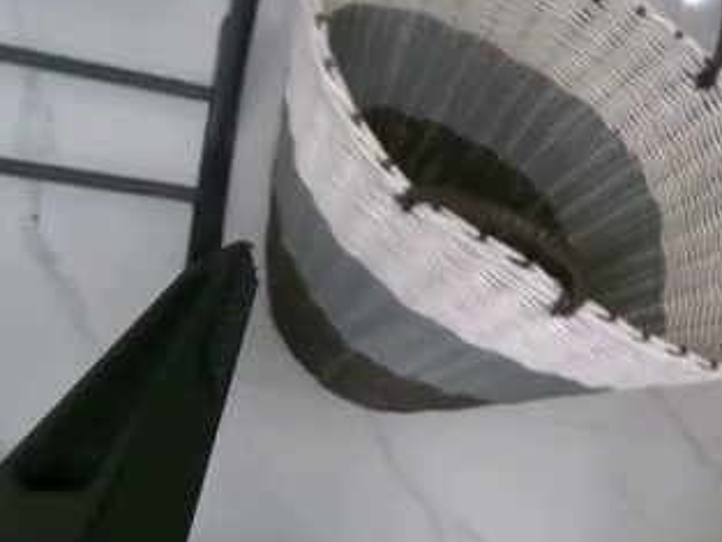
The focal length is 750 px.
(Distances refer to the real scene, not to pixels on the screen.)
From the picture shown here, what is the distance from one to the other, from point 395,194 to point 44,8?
0.693 metres

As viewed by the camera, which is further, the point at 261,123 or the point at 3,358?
the point at 261,123

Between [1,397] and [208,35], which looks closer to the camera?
[1,397]

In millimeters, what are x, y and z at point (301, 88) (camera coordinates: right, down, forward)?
(-43, -141, 593)

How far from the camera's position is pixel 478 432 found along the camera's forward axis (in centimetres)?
95.6

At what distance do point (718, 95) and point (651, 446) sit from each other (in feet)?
1.814

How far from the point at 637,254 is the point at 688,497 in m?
0.435

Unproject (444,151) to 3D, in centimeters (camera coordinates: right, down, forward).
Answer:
(10.7, -14.9, 92.6)

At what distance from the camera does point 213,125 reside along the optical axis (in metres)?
0.980

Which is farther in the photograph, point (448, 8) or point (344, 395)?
point (344, 395)

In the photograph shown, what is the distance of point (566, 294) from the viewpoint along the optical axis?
50.8 centimetres

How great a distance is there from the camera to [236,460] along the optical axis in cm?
87.5

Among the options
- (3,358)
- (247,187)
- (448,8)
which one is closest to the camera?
(448,8)

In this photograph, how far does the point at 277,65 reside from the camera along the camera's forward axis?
1058mm

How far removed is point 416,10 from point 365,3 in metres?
0.052

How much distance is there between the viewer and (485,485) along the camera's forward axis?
36.87 inches

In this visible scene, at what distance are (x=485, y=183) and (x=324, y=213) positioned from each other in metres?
0.356

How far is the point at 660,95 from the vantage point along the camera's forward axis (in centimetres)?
70.8

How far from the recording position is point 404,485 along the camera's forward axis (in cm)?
91.2

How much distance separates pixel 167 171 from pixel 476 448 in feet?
1.701

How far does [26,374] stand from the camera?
85.3cm

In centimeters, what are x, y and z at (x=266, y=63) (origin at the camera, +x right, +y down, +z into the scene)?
(-12.2, -28.2, 104.9)

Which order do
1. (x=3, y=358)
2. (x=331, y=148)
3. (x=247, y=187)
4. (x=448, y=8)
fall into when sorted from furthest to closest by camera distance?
1. (x=247, y=187)
2. (x=3, y=358)
3. (x=448, y=8)
4. (x=331, y=148)
